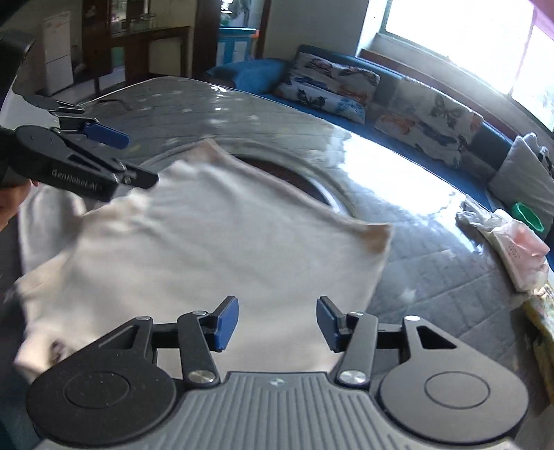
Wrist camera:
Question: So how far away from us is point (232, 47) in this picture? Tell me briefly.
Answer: From the viewpoint of this photo, point (232, 47) is 255 cm away.

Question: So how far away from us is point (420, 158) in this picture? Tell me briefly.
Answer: From the viewpoint of this photo, point (420, 158) is 127 cm away.

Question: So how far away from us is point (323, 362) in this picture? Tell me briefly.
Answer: From the viewpoint of this photo, point (323, 362) is 17 cm away.

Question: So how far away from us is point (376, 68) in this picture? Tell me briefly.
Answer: From the viewpoint of this photo, point (376, 68) is 133 cm away.

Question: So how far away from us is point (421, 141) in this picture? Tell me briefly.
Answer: From the viewpoint of this photo, point (421, 141) is 131 cm away.

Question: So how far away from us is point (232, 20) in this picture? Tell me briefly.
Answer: From the viewpoint of this photo, point (232, 20) is 263 cm away.

